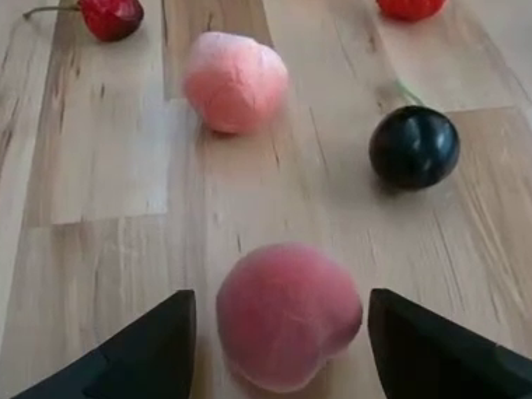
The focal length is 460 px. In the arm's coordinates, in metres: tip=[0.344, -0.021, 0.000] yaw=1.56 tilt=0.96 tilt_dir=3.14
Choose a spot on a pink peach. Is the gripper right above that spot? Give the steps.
Pink peach: at (289, 315)
Going straight down, the gripper lands at: (289, 307)
Offset right in the picture: about -0.002 m
Offset up in the picture: about -0.007 m
Picture right, in the arm's axes = (cos(yaw), sin(yaw)) = (cos(1.56), sin(1.56)) = (0.011, 1.000)
Picture up, in the arm's axes = (-sin(yaw), cos(yaw)) = (-1.000, 0.011)
Move = offset right * picture right + offset up * picture up = -0.002 * (0.011, 1.000) + (-0.007) * (-1.000, 0.011) = (0.007, -0.002) m
Target = tip + move = (0.344, -0.021) + (0.007, -0.002) = (0.351, -0.023) m
Distance to move = sqrt(0.007^2 + (-0.002)^2) = 0.007 m
Lined up (within 0.02 m)? 0.007 < 0.02, so yes
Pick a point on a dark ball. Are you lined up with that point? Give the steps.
Dark ball: at (415, 144)
Going straight down, the gripper lands at: (289, 307)
Offset right in the picture: about 0.037 m
Offset up in the picture: about 0.045 m
Picture right, in the arm's axes = (cos(yaw), sin(yaw)) = (cos(1.56), sin(1.56)) = (0.011, 1.000)
Picture up, in the arm's axes = (-sin(yaw), cos(yaw)) = (-1.000, 0.011)
Move = offset right * picture right + offset up * picture up = 0.037 * (0.011, 1.000) + 0.045 * (-1.000, 0.011) = (-0.045, 0.037) m
Target = tip + move = (0.344, -0.021) + (-0.045, 0.037) = (0.299, 0.016) m
Distance to move = sqrt((-0.045)^2 + 0.037^2) = 0.058 m
Lined up (within 0.02 m)? 0.058 >= 0.02, so no
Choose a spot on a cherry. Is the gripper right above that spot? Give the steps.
Cherry: at (109, 7)
Going straight down, the gripper lands at: (289, 307)
Offset right in the picture: about -0.062 m
Offset up in the picture: about 0.118 m
Picture right, in the arm's axes = (cos(yaw), sin(yaw)) = (cos(1.56), sin(1.56)) = (0.011, 1.000)
Picture up, in the arm's axes = (-sin(yaw), cos(yaw)) = (-1.000, 0.011)
Move = offset right * picture right + offset up * picture up = -0.062 * (0.011, 1.000) + 0.118 * (-1.000, 0.011) = (-0.119, -0.061) m
Target = tip + move = (0.344, -0.021) + (-0.119, -0.061) = (0.225, -0.082) m
Distance to move = sqrt((-0.119)^2 + (-0.061)^2) = 0.134 m
Lined up (within 0.02 m)? 0.134 >= 0.02, so no
